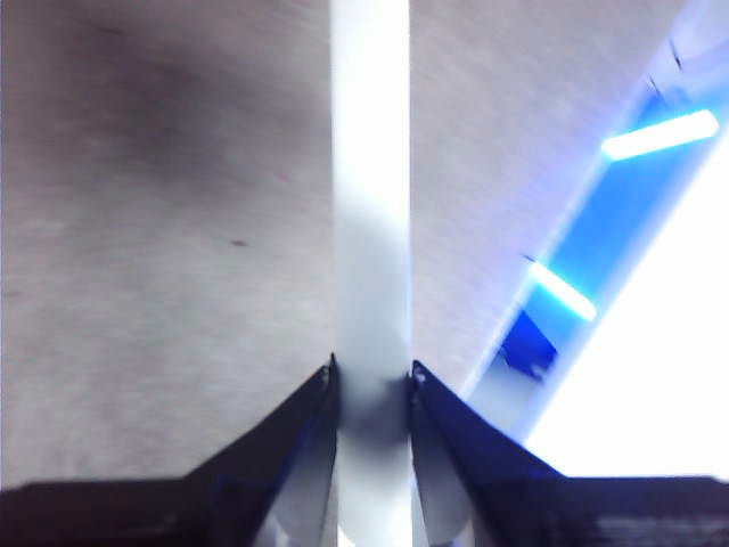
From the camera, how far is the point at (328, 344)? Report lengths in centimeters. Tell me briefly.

The point at (328, 344) lies at roughly 29.1 cm from the camera.

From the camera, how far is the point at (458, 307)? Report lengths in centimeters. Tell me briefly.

The point at (458, 307) lies at roughly 29.0 cm from the camera.

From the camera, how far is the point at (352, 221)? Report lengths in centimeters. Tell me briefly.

The point at (352, 221) lies at roughly 11.4 cm from the camera.

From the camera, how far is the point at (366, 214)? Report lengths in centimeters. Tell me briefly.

The point at (366, 214) lies at roughly 11.4 cm from the camera.

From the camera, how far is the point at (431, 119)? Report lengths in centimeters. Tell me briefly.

The point at (431, 119) lies at roughly 27.0 cm from the camera.

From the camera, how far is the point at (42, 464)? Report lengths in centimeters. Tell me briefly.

The point at (42, 464) lies at roughly 29.9 cm from the camera.

